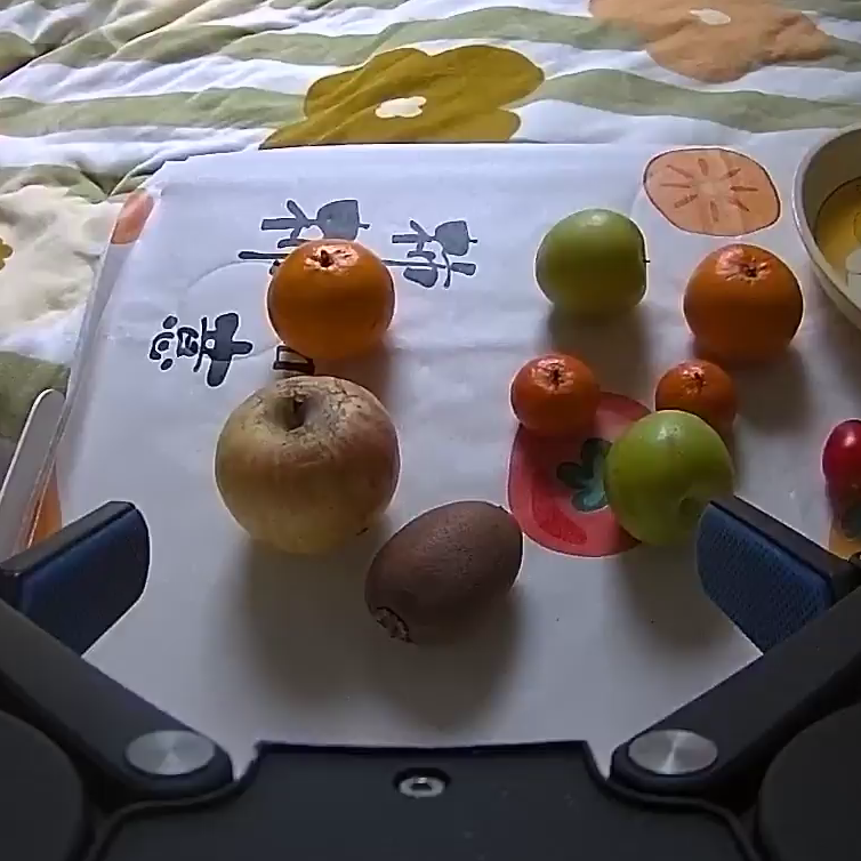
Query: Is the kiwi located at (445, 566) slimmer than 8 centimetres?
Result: yes
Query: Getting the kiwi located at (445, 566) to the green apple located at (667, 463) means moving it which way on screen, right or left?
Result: right
